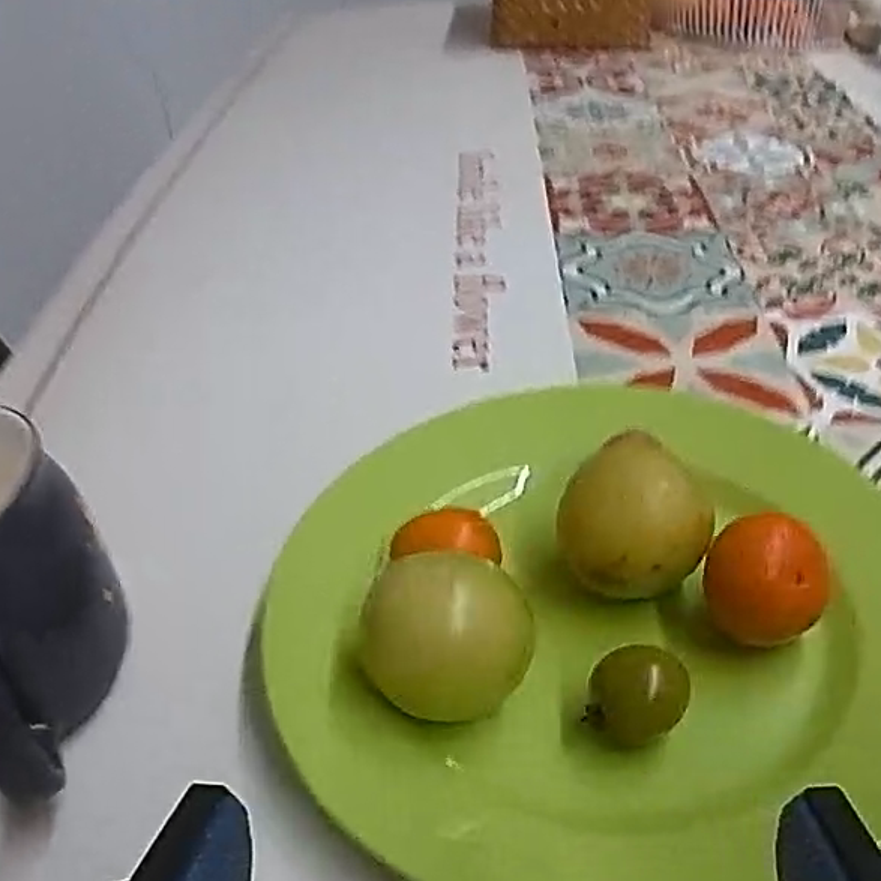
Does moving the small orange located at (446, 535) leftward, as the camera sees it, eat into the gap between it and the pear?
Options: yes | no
no
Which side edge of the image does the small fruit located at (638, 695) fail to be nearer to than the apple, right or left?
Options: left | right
left
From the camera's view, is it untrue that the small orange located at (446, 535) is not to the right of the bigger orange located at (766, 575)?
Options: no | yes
no
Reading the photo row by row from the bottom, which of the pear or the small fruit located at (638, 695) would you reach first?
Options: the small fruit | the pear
the small fruit
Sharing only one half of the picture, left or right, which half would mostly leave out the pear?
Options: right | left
left
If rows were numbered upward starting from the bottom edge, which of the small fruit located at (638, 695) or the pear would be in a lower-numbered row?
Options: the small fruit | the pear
the small fruit
